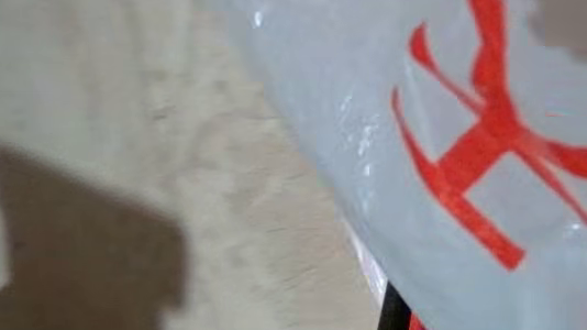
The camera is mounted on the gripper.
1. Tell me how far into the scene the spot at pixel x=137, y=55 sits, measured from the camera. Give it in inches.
8.5 inches.
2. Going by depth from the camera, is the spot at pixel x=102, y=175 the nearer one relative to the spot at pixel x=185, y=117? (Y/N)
N.
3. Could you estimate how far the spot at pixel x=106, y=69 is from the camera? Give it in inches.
9.0 inches.
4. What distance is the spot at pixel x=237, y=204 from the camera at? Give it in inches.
7.8 inches.
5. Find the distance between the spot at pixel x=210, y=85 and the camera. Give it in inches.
7.8 inches.
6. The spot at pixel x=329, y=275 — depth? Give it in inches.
7.0 inches.
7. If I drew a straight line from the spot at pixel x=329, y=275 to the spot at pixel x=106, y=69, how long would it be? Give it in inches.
3.9 inches.
